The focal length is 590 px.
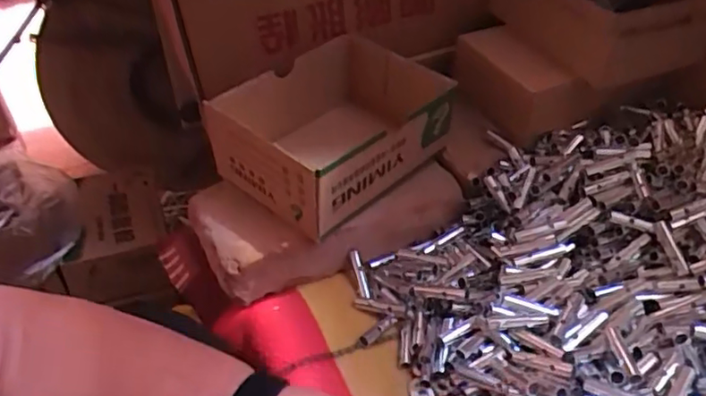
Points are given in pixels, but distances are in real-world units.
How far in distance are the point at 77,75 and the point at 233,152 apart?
0.698 meters

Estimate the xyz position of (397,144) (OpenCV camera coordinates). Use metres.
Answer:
(0.038, -0.045, 0.493)

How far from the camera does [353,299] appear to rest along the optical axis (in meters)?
0.491

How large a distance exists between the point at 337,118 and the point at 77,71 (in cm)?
65.4

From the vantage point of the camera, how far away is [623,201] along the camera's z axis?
480 millimetres

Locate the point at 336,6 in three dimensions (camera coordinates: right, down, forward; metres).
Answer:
(-0.016, -0.187, 0.573)

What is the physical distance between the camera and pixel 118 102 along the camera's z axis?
1051 millimetres

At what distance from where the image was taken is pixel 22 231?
666mm

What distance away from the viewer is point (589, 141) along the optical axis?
529mm

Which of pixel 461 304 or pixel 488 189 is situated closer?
pixel 461 304

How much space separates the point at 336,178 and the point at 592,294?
21.6cm

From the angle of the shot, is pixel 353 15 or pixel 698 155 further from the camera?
pixel 353 15

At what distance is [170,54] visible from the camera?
35.48 inches

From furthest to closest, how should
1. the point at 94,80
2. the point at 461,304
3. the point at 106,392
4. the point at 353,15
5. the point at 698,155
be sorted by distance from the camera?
the point at 94,80, the point at 353,15, the point at 698,155, the point at 461,304, the point at 106,392

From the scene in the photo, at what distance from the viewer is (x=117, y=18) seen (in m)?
0.931

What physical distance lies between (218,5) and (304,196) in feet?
0.701

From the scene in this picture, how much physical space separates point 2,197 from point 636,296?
69.1 centimetres

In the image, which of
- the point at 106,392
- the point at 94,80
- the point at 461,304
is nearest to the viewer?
the point at 106,392

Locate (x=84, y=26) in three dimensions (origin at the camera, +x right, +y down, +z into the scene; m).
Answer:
(-0.444, -0.284, 0.974)

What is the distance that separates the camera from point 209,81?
2.068 ft

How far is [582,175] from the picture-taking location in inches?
19.57

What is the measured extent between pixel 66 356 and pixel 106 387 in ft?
0.101

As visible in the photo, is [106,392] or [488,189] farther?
[488,189]
